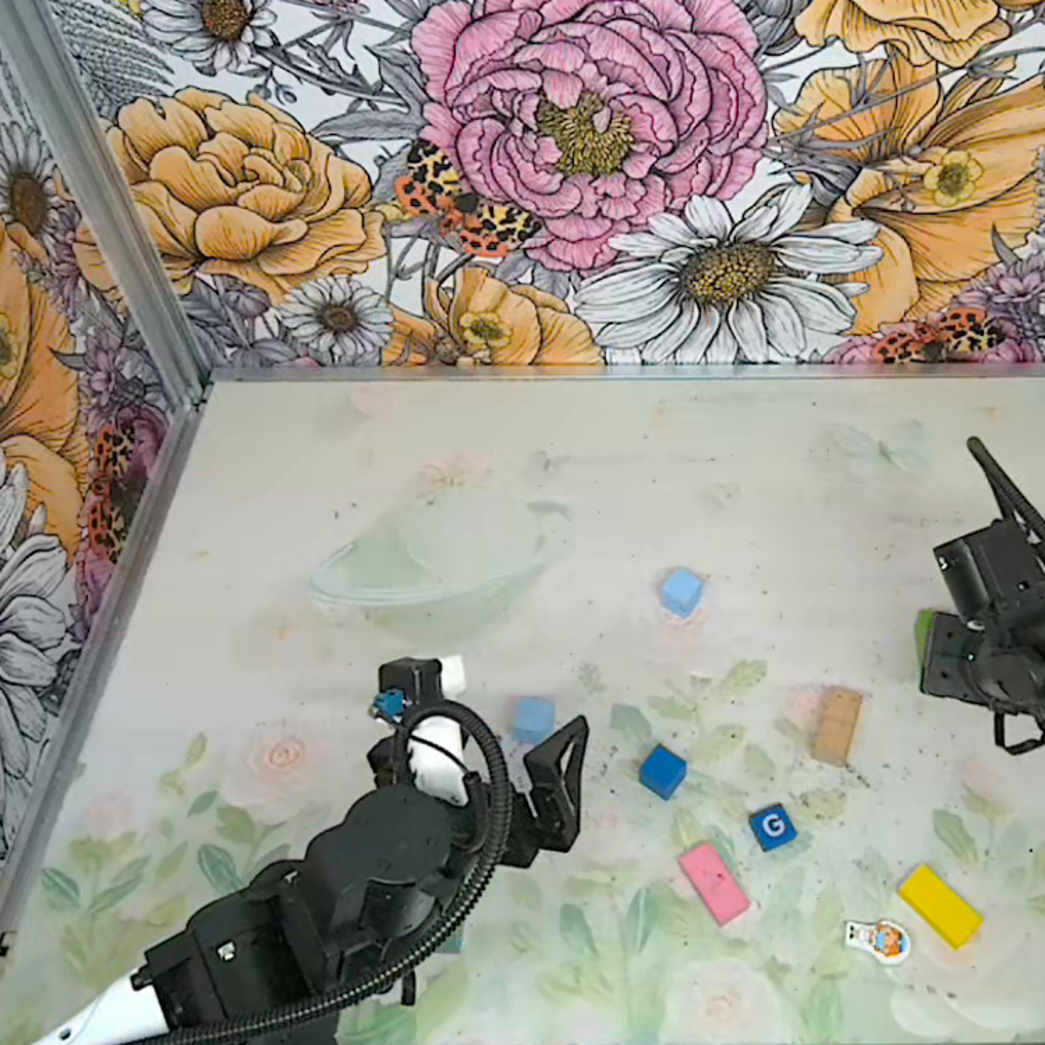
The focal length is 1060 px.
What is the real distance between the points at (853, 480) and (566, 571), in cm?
32.7
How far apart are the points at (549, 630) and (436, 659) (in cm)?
37.2
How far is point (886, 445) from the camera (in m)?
1.164
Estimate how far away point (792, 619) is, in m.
1.027
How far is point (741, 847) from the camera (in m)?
0.888
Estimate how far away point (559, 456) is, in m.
1.160
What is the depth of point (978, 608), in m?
0.739
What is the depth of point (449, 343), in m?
1.252
